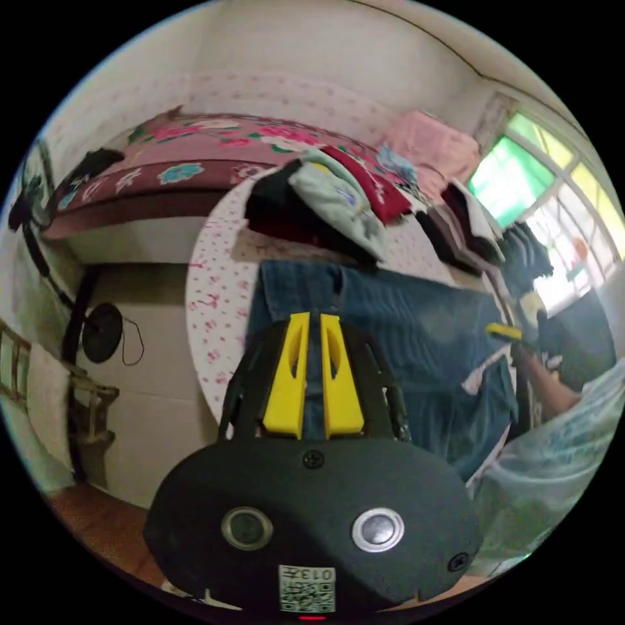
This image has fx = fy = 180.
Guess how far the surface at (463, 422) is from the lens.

About 28.5 centimeters.

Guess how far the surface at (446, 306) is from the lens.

About 42.8 centimeters.

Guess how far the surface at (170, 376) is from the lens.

About 76.3 centimeters.

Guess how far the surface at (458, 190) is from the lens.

About 43.5 centimeters.

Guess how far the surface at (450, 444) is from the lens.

About 25.7 centimeters.

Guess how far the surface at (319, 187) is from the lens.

About 24.5 centimeters.

